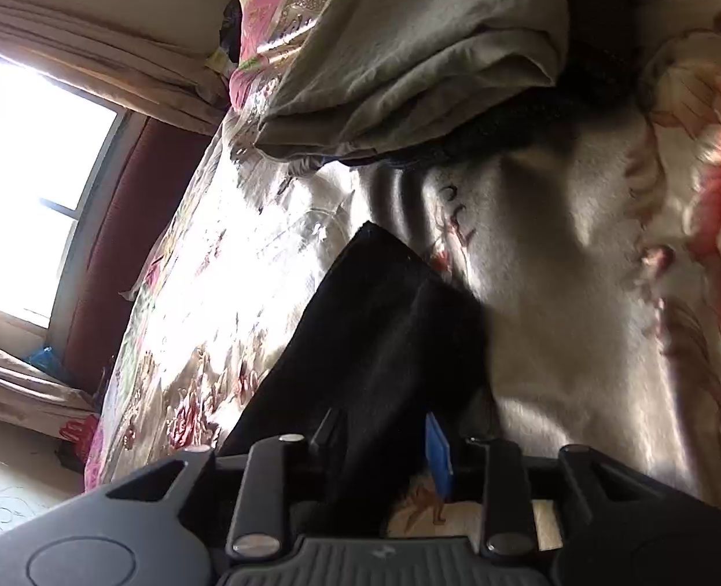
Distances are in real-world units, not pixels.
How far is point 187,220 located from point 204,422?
1.990 feet

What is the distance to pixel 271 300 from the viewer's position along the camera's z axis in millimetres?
356

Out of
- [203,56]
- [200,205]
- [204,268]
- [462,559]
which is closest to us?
[462,559]

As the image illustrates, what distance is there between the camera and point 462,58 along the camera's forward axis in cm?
13.1

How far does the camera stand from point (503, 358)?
15.1 cm

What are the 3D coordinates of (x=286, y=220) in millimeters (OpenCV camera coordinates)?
(-71, -70, 404)

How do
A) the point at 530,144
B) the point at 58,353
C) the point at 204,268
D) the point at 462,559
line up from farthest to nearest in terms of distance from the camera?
the point at 58,353
the point at 204,268
the point at 530,144
the point at 462,559

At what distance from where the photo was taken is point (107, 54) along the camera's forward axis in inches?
59.69

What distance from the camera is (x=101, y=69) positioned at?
1532mm

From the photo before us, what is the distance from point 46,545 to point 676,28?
0.246 metres

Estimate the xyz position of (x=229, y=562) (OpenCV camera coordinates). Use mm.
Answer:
(-20, 38, 51)

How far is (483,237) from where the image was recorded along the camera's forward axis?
0.182 meters

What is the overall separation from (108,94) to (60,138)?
18.17 inches

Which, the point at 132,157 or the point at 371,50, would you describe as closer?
the point at 371,50

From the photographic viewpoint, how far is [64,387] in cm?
195.4

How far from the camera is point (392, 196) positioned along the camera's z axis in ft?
0.880

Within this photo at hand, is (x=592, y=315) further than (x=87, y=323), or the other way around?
(x=87, y=323)

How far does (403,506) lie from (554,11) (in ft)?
0.616

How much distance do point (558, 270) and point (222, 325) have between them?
369mm

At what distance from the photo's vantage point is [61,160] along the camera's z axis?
1.815 metres

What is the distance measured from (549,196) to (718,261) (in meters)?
0.079

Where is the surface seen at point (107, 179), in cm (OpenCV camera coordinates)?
(-129.7, -59.7, 188.1)

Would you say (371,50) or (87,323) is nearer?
(371,50)
